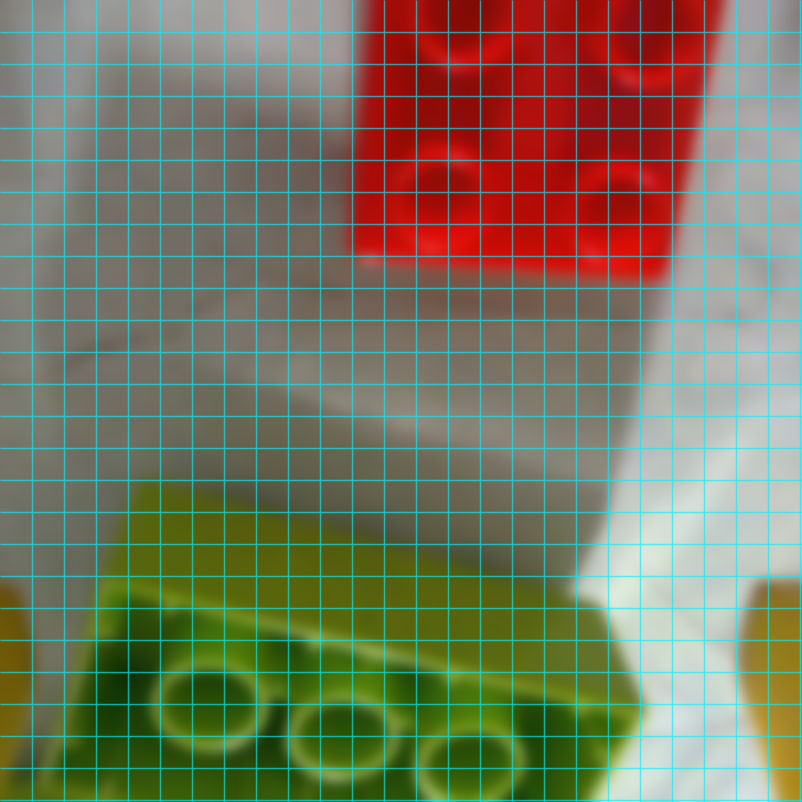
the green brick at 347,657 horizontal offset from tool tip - left 4 mm
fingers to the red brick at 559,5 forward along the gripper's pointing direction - 9 mm
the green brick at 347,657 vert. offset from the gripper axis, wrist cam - down 11 mm
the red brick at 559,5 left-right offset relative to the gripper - right 15 mm
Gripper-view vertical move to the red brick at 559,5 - up
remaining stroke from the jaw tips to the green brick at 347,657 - 6 mm
